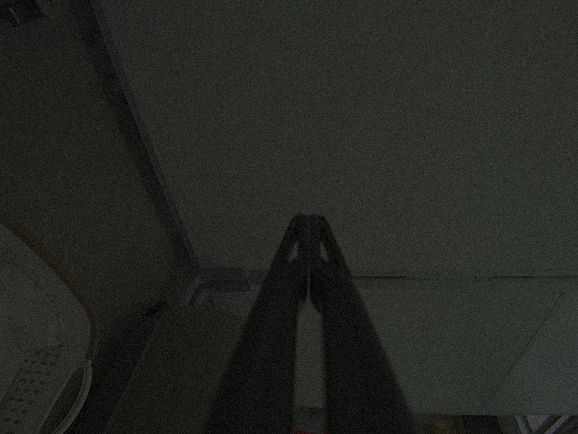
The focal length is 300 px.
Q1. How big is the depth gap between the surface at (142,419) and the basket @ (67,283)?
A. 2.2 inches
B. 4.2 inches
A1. B.

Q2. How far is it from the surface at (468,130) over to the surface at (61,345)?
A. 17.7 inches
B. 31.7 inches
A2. B.

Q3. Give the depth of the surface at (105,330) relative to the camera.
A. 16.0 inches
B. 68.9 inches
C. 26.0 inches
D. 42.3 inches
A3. C.

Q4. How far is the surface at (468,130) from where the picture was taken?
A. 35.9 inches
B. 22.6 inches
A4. B.

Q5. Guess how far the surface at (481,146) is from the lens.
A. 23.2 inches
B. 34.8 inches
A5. A.

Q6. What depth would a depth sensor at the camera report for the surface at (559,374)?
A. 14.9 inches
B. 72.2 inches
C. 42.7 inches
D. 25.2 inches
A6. C.

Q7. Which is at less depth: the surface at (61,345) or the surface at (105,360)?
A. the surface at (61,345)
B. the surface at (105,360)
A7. A.

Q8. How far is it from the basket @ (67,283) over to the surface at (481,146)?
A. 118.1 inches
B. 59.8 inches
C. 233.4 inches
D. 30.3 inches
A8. D.

